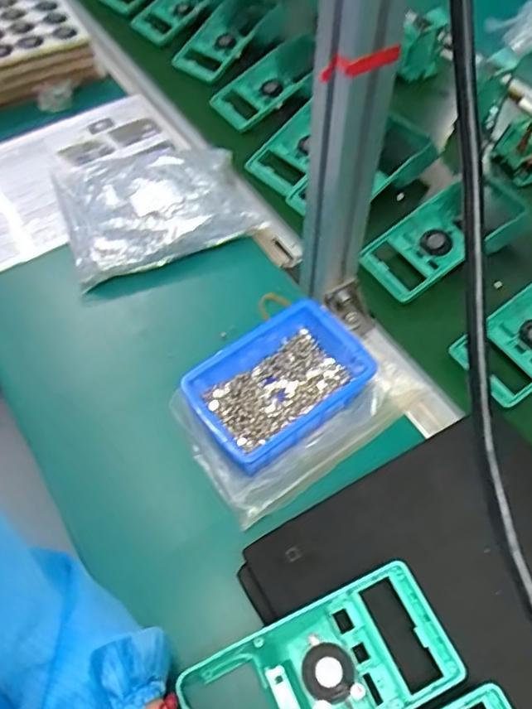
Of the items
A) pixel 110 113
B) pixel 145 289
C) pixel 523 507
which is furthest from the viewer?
pixel 110 113

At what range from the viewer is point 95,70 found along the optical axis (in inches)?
31.74

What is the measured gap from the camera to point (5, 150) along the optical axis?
2.345 feet

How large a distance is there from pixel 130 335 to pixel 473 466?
0.350 meters

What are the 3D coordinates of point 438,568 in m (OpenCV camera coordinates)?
(0.129, 0.160, 0.421)

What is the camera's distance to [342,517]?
434 mm

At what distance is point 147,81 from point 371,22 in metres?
0.580

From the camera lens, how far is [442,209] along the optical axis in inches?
24.90

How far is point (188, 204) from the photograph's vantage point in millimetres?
601

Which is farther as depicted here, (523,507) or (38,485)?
(38,485)

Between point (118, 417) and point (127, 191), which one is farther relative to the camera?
point (127, 191)

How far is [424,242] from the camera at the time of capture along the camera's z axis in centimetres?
61.4

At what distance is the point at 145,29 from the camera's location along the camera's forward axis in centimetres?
89.8

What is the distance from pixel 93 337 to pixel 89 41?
0.452 m

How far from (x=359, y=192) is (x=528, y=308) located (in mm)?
224

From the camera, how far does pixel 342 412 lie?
0.510 m

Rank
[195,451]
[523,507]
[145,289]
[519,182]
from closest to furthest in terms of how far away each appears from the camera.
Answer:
1. [523,507]
2. [195,451]
3. [145,289]
4. [519,182]

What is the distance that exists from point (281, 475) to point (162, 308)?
22.6 cm

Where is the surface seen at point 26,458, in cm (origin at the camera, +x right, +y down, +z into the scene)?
(-61.1, 26.5, 143.6)

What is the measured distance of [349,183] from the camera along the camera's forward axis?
0.453 meters

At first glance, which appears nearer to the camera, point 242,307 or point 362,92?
point 362,92

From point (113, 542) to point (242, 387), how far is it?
183 millimetres

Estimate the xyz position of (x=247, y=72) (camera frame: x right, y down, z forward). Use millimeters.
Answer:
(-26, -388, 776)
